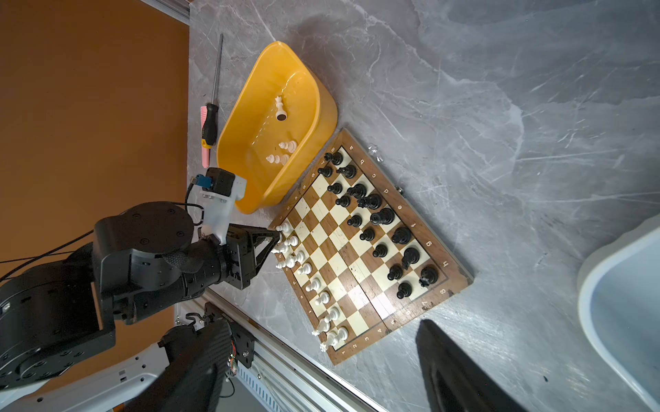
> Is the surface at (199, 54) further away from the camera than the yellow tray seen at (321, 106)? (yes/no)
Yes.
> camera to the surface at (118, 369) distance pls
0.385 metres.
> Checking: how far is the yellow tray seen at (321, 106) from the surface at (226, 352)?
0.270 metres.
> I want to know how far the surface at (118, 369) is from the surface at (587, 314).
0.602 metres.
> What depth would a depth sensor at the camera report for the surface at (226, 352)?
0.094 metres.
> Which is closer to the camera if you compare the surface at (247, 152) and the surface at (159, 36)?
The surface at (247, 152).
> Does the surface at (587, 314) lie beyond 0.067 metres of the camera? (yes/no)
Yes.
